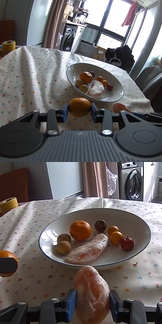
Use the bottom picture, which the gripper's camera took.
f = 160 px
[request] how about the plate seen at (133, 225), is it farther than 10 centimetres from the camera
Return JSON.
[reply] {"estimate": true}
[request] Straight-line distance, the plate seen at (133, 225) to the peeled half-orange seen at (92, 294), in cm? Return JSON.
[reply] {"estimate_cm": 23}
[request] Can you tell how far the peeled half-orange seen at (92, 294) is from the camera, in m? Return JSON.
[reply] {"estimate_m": 0.12}
